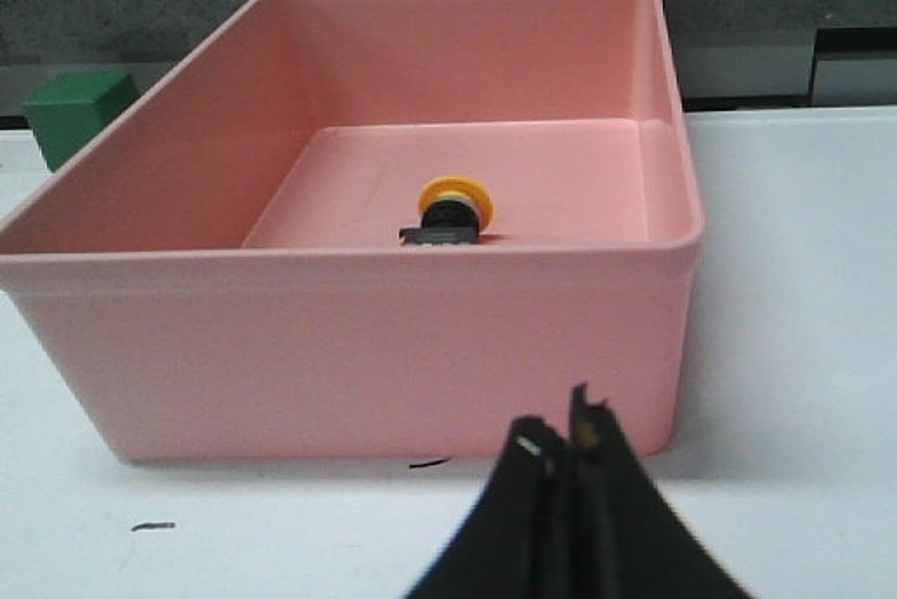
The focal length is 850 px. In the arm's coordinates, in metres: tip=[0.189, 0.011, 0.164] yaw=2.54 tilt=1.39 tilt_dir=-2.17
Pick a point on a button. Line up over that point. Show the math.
Button: at (448, 216)
Where the gripper would land: below the picture
Gap right in the picture ≈ -0.062 m
Gap up in the picture ≈ 0.284 m
Picture right, in the arm's axes = (cos(yaw), sin(yaw)) = (cos(2.54), sin(2.54)) = (-0.824, 0.566)
Picture up, in the arm's axes = (-sin(yaw), cos(yaw)) = (-0.566, -0.824)
Move = gap right × picture right + gap up × picture up = -0.062 × (-0.824, 0.566) + 0.284 × (-0.566, -0.824) = (-0.110, -0.269) m
New position = tip + move = (0.189, 0.011) + (-0.110, -0.269) = (0.079, -0.258) m
Distance to move = √((-0.110)² + (-0.269)²) = 0.291 m
Already lined up (within 0.02 m)? 0.291 ≥ 0.02, so no
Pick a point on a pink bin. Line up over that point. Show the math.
Pink bin: at (347, 318)
Where the gripper would land: below the picture
Gap right in the picture ≈ -0.077 m
Gap up in the picture ≈ 0.150 m
Picture right, in the arm's axes = (cos(yaw), sin(yaw)) = (cos(2.54), sin(2.54)) = (-0.824, 0.566)
Picture up, in the arm's axes = (-sin(yaw), cos(yaw)) = (-0.566, -0.824)
Move = gap right × picture right + gap up × picture up = -0.077 × (-0.824, 0.566) + 0.150 × (-0.566, -0.824) = (-0.021, -0.167) m
New position = tip + move = (0.189, 0.011) + (-0.021, -0.167) = (0.168, -0.156) m
Distance to move = √((-0.021)² + (-0.167)²) = 0.168 m
Already lined up (within 0.02 m)? 0.168 ≥ 0.02, so no
